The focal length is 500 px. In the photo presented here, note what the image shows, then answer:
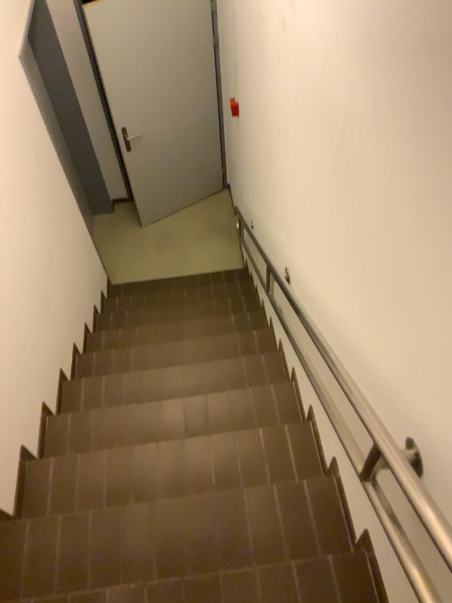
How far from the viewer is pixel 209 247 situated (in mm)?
4508

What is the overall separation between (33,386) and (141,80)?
2.51 metres

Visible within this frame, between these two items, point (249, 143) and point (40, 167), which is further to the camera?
point (249, 143)

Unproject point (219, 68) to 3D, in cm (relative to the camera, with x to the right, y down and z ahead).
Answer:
(-4, -166, 366)

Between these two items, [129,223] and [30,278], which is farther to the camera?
[129,223]

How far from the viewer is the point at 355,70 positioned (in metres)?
1.02

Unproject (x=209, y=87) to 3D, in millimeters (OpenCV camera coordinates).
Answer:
(-128, -1722, 4129)

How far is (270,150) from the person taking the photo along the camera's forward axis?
220 centimetres

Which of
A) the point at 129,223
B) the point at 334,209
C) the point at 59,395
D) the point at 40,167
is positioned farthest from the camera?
the point at 129,223

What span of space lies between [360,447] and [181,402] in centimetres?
127

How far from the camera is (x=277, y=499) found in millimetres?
1727

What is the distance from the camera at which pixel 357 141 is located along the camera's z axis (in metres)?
1.07

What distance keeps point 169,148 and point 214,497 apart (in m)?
3.24

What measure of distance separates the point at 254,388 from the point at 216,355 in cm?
47

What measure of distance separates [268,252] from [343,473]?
1.49 metres

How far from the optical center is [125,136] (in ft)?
13.0

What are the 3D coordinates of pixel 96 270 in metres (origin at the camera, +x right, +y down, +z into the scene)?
(-0.99, -0.19, 3.85)

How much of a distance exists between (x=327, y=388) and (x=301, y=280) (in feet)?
1.50

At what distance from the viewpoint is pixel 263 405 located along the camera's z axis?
227 cm

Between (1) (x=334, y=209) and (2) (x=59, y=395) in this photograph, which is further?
(2) (x=59, y=395)

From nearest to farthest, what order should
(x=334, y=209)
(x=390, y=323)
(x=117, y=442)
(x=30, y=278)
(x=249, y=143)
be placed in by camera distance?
(x=390, y=323) < (x=334, y=209) < (x=117, y=442) < (x=30, y=278) < (x=249, y=143)

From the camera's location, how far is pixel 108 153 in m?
4.36

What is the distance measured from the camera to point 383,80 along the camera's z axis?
882mm
